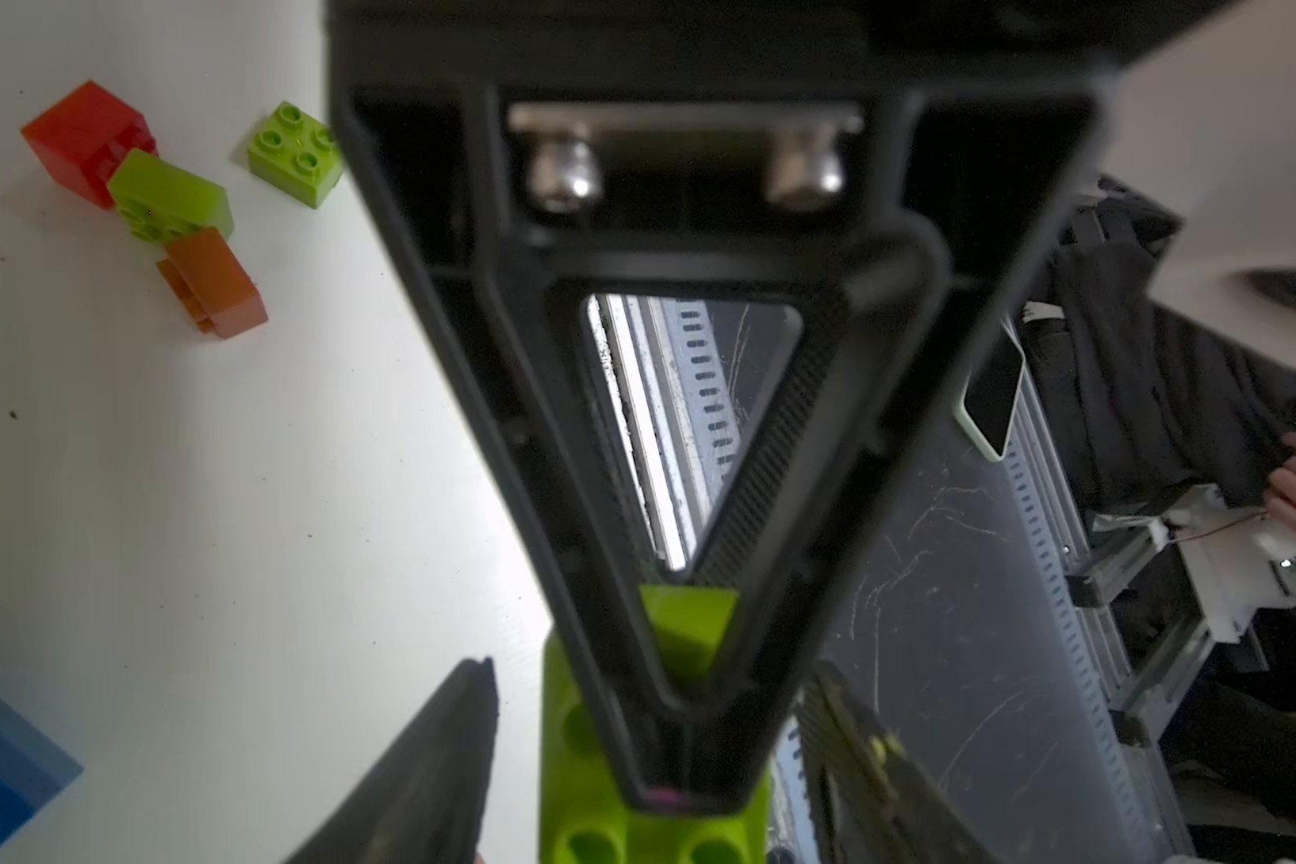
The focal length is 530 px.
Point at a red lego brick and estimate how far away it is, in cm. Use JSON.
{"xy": [88, 132], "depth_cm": 20.2}
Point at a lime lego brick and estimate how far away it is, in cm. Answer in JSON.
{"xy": [294, 151], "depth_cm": 24.9}
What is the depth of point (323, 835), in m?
0.059
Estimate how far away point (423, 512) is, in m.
0.259
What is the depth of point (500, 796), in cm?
24.8
